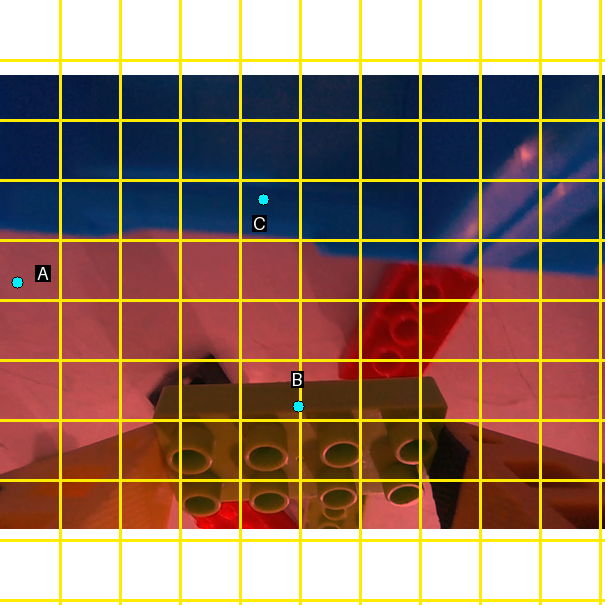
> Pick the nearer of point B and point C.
Point B.
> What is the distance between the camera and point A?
18.3 cm.
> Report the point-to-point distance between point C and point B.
6.1 cm.
